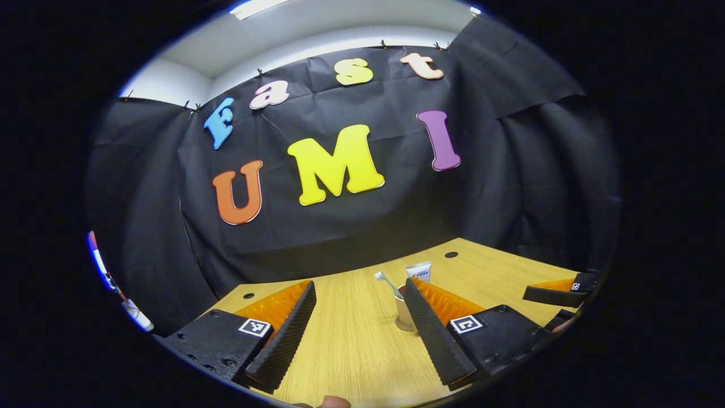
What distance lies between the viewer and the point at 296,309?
0.091m

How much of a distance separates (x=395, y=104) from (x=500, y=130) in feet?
1.311

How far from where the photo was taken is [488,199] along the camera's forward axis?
19.97 inches

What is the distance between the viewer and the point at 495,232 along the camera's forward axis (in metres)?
0.527

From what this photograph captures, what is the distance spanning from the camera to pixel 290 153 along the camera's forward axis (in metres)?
0.496

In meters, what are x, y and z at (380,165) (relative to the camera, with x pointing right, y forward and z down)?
(0.054, 0.475, -0.129)

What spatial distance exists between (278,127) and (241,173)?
8.02 inches

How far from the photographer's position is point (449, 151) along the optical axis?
46.5cm

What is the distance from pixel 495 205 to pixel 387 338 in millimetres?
572

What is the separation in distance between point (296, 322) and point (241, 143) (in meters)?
0.617

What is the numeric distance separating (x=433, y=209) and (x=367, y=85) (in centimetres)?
50.8

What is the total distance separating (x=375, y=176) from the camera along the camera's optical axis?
48.4cm

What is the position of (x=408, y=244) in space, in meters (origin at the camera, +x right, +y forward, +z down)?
(0.144, 0.522, 0.125)

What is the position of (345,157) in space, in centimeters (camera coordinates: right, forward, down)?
(-4.1, 49.3, -16.0)

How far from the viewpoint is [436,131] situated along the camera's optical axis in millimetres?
445

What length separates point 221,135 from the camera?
0.428 m

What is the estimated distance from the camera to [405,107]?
44.3 centimetres

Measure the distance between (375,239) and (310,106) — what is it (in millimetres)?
521
